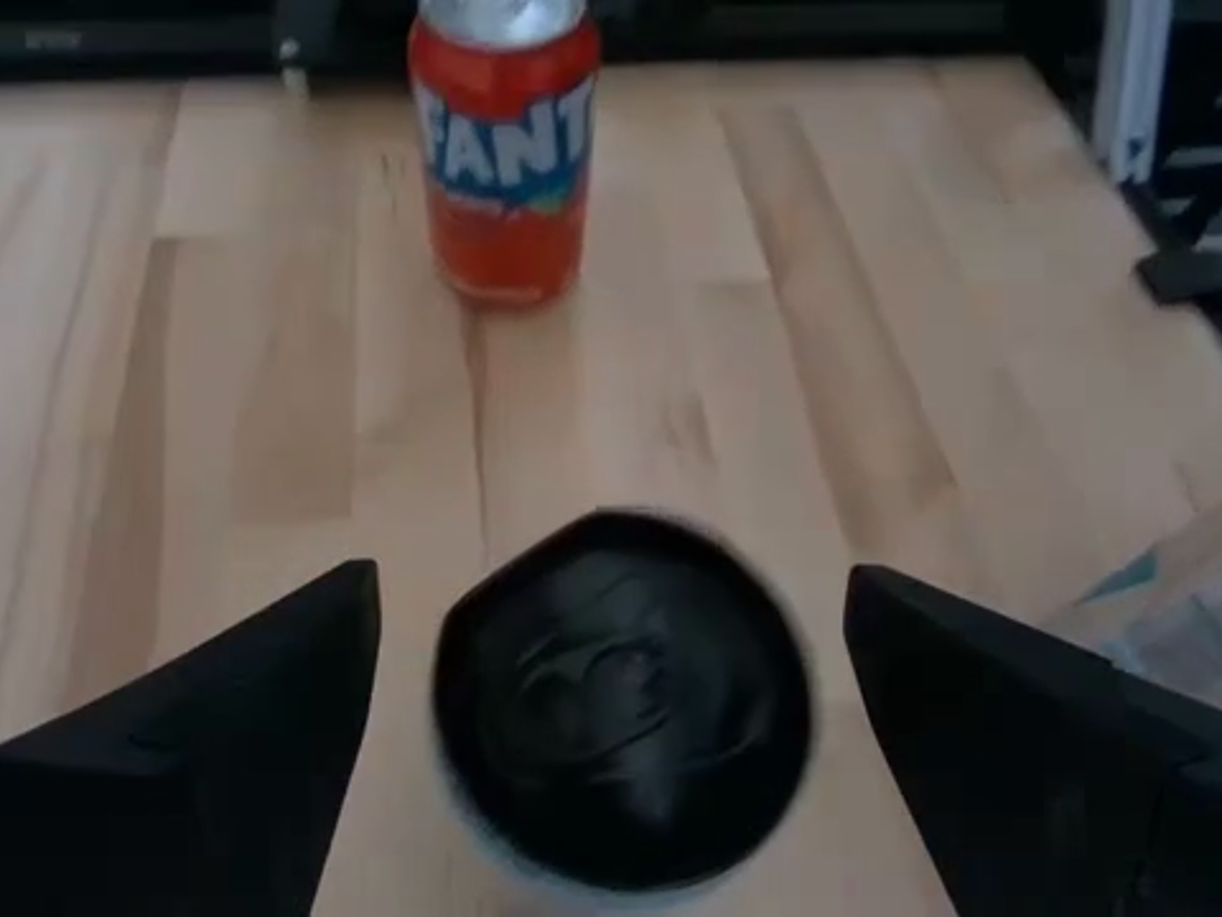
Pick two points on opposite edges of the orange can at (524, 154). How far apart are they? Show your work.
True size ≈ 6.0 cm
Edge pixels: (423, 154), (589, 154)
Size in pixels = 589 - 423 = 166 px
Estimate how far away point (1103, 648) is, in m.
0.251
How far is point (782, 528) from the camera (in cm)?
30.9
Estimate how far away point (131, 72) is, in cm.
42.8
